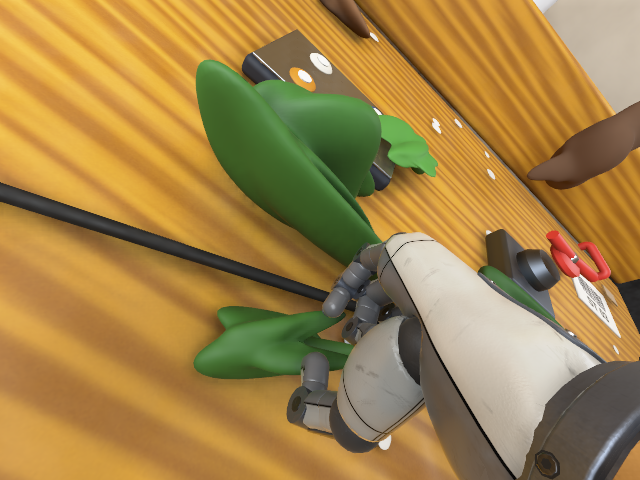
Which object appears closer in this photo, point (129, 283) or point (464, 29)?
point (129, 283)

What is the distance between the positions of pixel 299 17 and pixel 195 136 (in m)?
0.37

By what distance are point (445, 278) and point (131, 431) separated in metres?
0.17

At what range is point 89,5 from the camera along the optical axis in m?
0.24

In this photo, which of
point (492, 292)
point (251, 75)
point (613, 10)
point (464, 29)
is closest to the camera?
point (492, 292)

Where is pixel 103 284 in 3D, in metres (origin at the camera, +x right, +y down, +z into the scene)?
(-0.124, 0.026, 0.164)

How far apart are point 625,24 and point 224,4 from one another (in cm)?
145.4

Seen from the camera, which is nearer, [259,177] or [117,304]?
[117,304]

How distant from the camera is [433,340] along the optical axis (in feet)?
0.27

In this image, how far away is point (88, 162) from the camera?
18.9 centimetres

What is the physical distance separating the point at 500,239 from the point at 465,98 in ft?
1.57

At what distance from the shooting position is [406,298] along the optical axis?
104 mm

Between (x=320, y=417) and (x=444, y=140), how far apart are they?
643mm

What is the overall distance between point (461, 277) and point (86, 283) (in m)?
0.19

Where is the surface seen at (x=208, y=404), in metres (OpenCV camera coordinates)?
(-0.065, 0.096, 0.167)

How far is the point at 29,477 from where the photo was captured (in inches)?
4.74

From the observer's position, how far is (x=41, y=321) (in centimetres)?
14.3

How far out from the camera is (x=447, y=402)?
0.07 metres

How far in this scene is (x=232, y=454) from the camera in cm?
16.3

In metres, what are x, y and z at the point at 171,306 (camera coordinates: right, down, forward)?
(-0.093, 0.042, 0.179)

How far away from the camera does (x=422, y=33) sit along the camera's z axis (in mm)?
696

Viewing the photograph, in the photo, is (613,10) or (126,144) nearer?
(126,144)

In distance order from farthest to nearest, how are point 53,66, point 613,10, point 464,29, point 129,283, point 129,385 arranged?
point 613,10, point 464,29, point 53,66, point 129,283, point 129,385
